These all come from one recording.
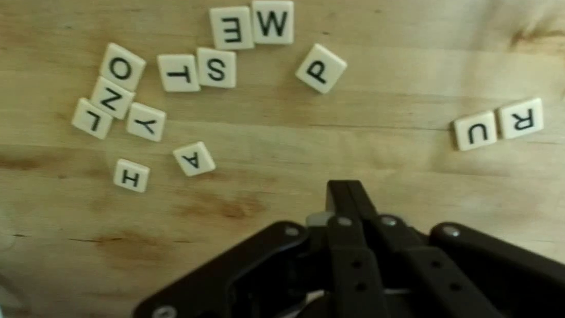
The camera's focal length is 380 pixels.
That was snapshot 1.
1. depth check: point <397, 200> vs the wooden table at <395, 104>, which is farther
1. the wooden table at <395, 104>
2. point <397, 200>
2
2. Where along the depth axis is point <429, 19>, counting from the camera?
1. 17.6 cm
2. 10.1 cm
1
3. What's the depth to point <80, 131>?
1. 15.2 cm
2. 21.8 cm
2
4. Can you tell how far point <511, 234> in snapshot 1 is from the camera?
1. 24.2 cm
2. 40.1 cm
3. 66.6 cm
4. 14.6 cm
1
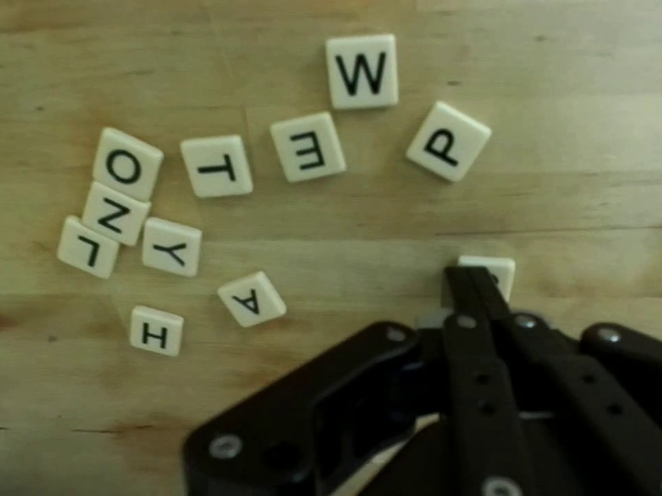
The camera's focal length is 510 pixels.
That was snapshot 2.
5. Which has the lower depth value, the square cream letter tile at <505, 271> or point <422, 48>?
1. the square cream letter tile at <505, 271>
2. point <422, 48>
2
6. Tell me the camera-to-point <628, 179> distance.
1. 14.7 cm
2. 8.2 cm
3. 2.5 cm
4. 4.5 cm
1
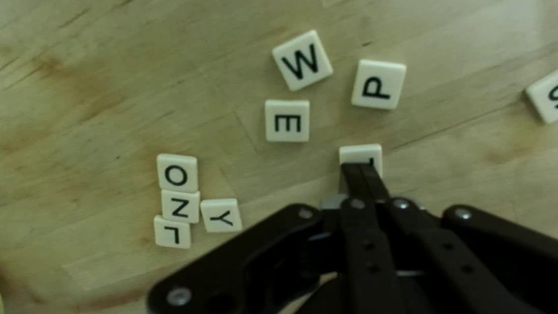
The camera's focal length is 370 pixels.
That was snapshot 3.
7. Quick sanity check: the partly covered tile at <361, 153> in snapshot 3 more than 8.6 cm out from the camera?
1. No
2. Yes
2
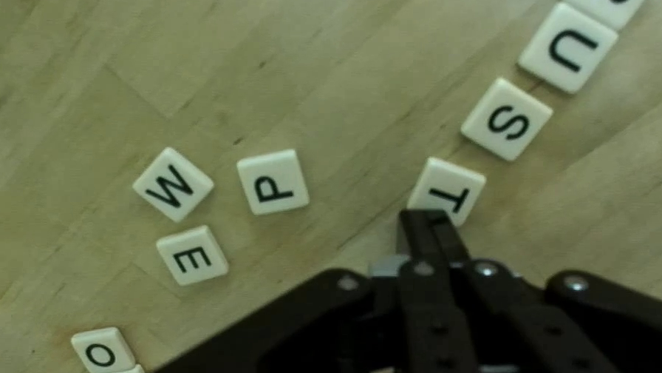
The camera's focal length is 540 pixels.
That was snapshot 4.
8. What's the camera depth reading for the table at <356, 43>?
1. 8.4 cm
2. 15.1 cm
2
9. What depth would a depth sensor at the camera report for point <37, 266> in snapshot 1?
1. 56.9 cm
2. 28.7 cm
2
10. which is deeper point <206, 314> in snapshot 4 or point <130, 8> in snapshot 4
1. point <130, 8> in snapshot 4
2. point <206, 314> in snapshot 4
2
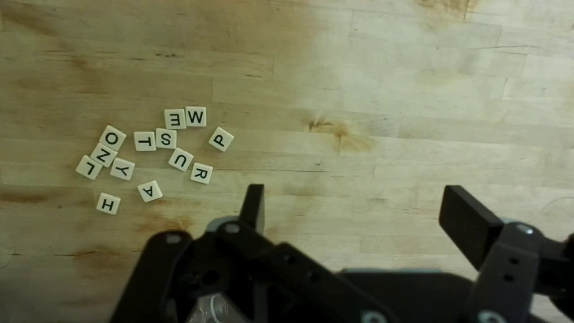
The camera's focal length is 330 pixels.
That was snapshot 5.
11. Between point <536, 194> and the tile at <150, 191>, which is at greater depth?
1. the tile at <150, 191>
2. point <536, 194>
2
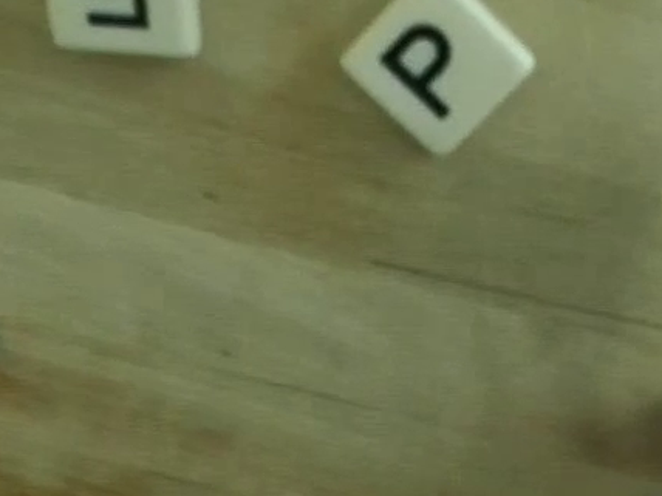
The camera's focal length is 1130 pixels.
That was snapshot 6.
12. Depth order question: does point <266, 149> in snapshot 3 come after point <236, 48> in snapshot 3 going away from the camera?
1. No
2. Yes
2
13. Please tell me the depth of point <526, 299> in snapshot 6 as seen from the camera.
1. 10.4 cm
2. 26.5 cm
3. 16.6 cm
3
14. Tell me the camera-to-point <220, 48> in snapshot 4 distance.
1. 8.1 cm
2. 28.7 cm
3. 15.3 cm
3
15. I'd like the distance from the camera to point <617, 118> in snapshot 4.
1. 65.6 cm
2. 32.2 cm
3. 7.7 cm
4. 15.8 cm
4
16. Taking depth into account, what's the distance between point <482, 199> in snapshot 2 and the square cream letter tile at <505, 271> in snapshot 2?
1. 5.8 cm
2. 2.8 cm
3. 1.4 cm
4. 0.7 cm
2
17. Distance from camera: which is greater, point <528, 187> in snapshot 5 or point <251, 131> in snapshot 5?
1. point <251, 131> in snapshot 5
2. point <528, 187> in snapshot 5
2
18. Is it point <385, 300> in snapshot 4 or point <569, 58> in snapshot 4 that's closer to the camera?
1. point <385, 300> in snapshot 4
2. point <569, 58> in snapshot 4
1
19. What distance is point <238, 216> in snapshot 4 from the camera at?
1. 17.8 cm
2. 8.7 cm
1
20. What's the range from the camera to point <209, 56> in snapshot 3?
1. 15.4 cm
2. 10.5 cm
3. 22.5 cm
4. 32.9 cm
1
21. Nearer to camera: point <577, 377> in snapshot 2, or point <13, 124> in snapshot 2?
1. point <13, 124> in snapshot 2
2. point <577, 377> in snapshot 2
2
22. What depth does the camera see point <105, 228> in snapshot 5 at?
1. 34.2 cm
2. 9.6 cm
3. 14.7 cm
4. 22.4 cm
1
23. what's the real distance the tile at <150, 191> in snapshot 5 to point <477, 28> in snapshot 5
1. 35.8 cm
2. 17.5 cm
1
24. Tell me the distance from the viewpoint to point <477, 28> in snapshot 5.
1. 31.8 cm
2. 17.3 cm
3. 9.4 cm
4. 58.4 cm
1
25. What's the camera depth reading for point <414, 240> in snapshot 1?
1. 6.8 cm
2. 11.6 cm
2
